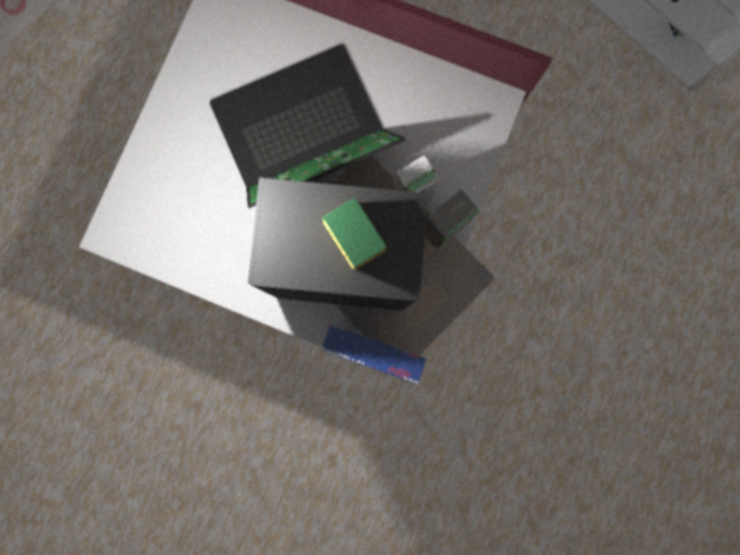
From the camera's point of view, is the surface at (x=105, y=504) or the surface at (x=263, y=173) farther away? The farther one is the surface at (x=105, y=504).
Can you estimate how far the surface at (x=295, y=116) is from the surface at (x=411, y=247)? Close to 1.9 ft.
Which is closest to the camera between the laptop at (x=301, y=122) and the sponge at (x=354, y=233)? The sponge is nearer.
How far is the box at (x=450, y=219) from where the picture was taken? 4.6 ft.
